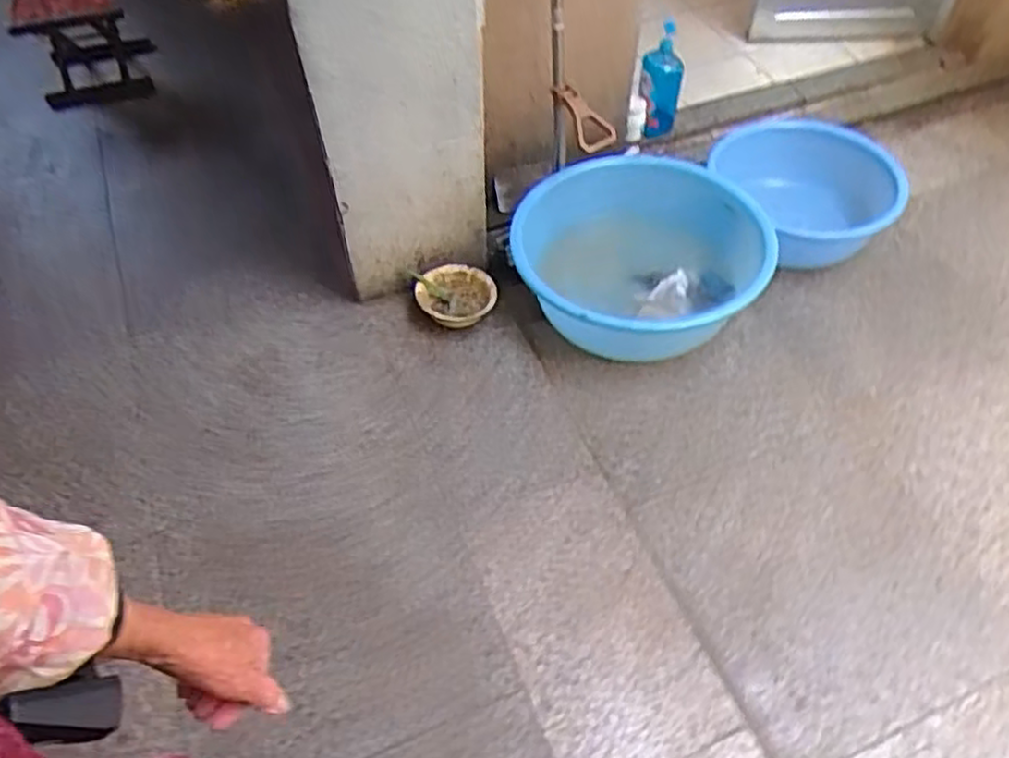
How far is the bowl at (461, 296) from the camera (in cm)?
162.8
